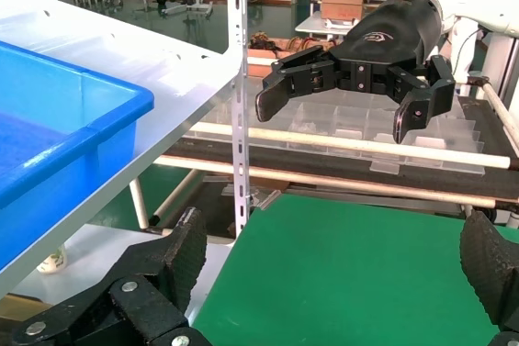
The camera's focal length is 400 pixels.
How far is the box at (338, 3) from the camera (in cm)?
275.1
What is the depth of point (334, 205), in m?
0.798
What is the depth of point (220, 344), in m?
0.518
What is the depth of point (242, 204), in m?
0.761
